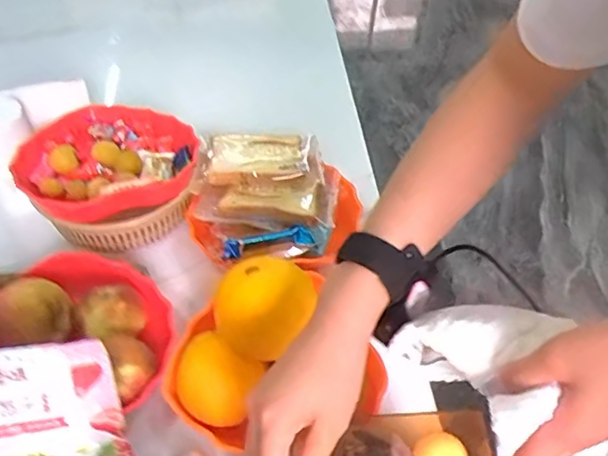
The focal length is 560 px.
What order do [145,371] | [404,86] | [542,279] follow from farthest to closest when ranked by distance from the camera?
[404,86]
[542,279]
[145,371]

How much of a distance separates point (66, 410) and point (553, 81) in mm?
451

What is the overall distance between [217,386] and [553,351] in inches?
12.22

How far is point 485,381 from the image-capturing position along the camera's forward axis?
37.3 centimetres

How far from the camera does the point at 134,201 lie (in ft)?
2.102

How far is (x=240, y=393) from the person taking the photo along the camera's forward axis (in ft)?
1.735

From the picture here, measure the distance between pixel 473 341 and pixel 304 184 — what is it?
0.357 metres

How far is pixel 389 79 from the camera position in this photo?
5.953ft

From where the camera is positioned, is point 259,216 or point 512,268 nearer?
point 259,216

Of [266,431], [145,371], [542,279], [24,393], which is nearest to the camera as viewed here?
[266,431]

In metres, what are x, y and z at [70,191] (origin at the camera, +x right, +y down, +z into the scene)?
(-0.275, -0.043, 0.666)

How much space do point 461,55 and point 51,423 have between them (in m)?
1.750

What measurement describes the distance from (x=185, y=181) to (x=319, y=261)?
0.183m

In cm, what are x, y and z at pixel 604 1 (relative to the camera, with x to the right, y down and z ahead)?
(14.9, -11.2, 27.5)

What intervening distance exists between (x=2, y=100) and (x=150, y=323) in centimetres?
32.0

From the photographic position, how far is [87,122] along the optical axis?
0.738 metres

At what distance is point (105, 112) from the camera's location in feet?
2.416

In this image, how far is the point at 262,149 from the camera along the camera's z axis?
72.6 cm

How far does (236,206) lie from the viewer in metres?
0.658

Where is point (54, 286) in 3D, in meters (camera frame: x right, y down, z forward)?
(-0.262, 0.062, 0.591)

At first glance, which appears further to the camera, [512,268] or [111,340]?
[512,268]

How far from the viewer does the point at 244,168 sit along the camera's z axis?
0.681 m

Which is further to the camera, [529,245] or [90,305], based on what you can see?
[529,245]
